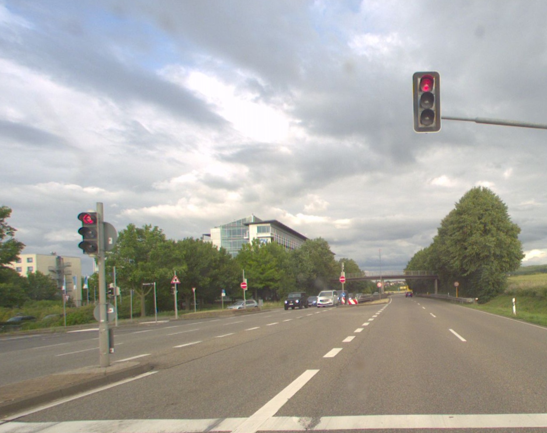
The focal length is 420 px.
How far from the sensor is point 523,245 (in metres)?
41.1

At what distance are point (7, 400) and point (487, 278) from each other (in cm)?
4366

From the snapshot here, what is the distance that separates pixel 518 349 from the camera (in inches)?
354

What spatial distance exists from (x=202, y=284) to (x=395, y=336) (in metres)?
49.0

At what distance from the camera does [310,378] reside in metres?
7.30

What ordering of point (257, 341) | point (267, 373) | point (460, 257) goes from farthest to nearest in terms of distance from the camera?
1. point (460, 257)
2. point (257, 341)
3. point (267, 373)

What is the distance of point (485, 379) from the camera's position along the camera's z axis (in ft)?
20.1

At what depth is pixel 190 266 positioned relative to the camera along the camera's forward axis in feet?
202

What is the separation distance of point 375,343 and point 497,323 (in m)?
8.47

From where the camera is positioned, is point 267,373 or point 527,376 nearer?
point 527,376

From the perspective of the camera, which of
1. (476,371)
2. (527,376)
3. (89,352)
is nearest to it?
(527,376)

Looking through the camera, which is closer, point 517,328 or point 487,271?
point 517,328

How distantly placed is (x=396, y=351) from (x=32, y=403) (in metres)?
6.98

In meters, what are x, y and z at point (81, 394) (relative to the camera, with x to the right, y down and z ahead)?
(-2.88, 2.78, 7.41)

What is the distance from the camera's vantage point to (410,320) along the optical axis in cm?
2013

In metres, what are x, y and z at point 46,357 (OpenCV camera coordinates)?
(-6.54, 4.30, 14.76)

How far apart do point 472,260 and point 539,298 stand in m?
15.3

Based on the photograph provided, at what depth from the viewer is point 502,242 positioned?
41187mm

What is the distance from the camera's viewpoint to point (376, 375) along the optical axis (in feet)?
23.3

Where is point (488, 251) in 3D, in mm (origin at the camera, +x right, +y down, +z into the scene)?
(22501, 3125, 40965)

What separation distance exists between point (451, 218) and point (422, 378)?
42.6m

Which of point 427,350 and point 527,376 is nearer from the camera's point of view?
point 527,376

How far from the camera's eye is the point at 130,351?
1418 centimetres
